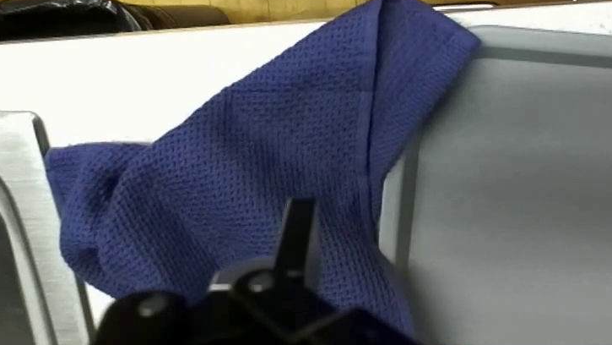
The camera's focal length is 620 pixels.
What depth does the camera see the spot at (405, 285) at?
Answer: Approximately 40.8 cm.
What distance is there between the spot at (424, 67) and the spot at (450, 146)?
Answer: Approximately 5.8 cm.
Quick check: how far is the spot at (287, 298) from the spot at (15, 201)?
Answer: Approximately 38.5 cm.
At what distance from the camera does the spot at (450, 146) appear?
Answer: Approximately 37.5 cm.
